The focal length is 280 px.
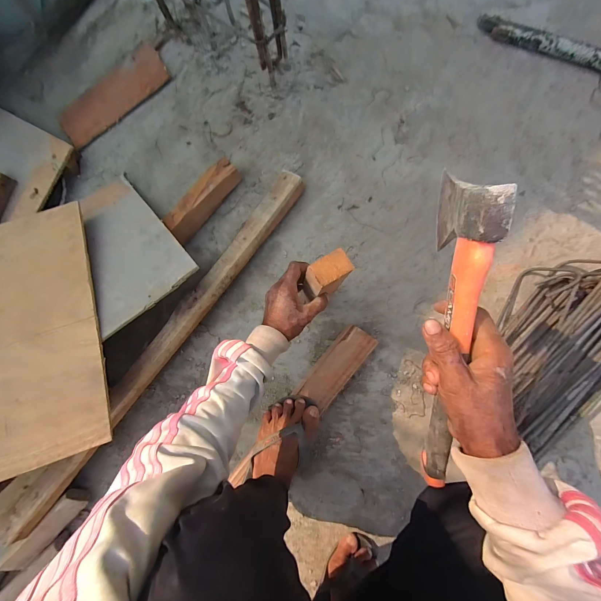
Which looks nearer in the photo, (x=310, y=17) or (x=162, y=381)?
(x=162, y=381)

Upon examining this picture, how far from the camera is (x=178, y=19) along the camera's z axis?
739 millimetres

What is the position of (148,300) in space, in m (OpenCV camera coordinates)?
(-0.294, 0.003, 0.528)

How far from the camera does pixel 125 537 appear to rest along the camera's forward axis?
0.184 metres

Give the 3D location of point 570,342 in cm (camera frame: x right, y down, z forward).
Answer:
(47.3, 7.6, 51.4)

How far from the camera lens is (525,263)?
63.6 centimetres

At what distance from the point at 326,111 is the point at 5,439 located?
0.908 meters

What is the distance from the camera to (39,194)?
688 millimetres

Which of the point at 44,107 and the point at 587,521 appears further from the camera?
the point at 44,107

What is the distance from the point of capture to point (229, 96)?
720 mm

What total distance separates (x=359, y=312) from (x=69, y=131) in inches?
34.73

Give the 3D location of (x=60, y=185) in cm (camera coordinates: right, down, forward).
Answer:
(-62.0, -29.2, 71.2)

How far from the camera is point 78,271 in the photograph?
0.539m

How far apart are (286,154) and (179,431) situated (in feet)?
2.083

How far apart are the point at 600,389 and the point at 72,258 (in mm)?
1074

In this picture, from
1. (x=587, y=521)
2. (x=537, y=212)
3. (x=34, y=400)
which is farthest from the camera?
(x=537, y=212)

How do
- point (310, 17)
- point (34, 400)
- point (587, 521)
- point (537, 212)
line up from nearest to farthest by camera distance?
point (587, 521) < point (34, 400) < point (537, 212) < point (310, 17)

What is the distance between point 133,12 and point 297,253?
0.816 metres

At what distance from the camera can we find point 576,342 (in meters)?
0.518

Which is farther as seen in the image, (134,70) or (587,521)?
(134,70)

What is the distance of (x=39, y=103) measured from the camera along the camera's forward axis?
0.768m

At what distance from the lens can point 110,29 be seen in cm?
77.8

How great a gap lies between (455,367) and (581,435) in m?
0.587
